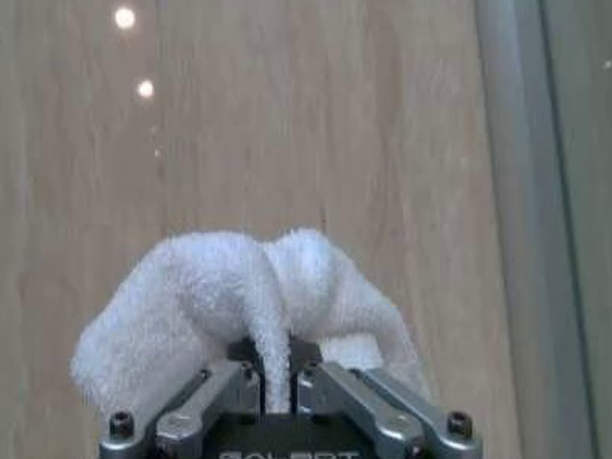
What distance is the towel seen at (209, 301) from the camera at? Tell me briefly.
0.198 m from the camera.
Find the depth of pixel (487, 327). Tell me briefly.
The camera is 0.370 m from pixel (487, 327).
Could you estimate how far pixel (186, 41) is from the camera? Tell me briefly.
0.347 m, roughly.
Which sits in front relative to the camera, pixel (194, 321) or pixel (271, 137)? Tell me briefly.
Pixel (194, 321), by the look of it.
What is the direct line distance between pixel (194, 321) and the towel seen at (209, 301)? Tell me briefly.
Roughly 0.010 m in a straight line.
